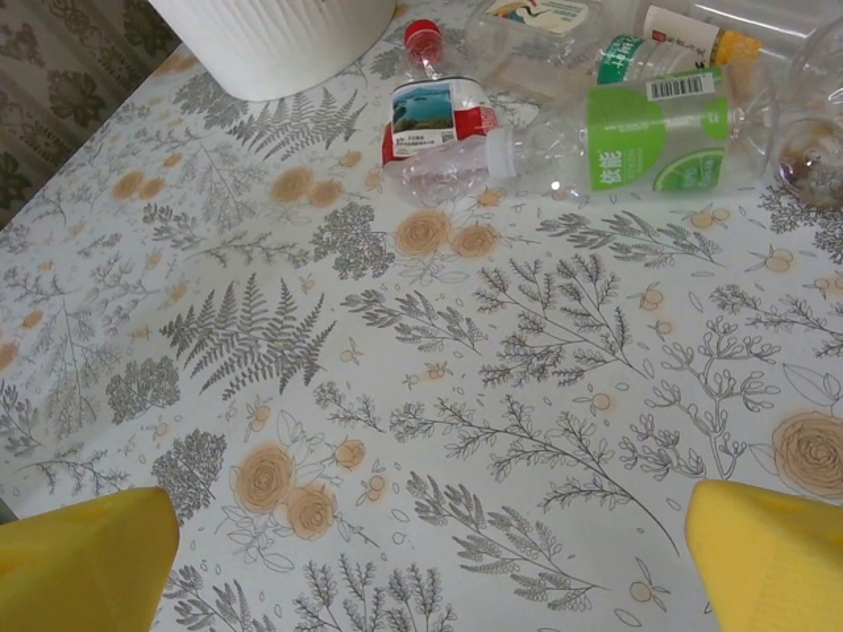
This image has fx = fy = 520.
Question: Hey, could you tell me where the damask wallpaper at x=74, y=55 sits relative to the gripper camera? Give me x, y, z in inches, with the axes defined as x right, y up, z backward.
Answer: -17.3, 12.8, -25.1

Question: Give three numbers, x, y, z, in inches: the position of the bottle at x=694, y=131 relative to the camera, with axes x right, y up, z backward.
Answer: 5.7, 3.9, -10.8

